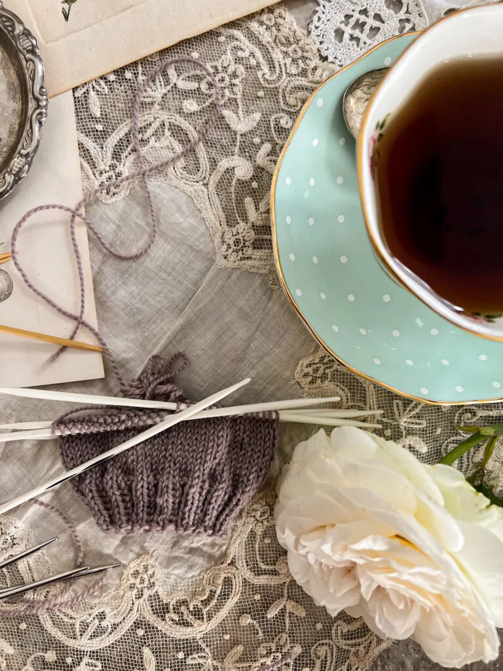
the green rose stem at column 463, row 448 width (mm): 4
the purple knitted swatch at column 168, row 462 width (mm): 83
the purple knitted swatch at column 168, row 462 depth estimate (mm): 295
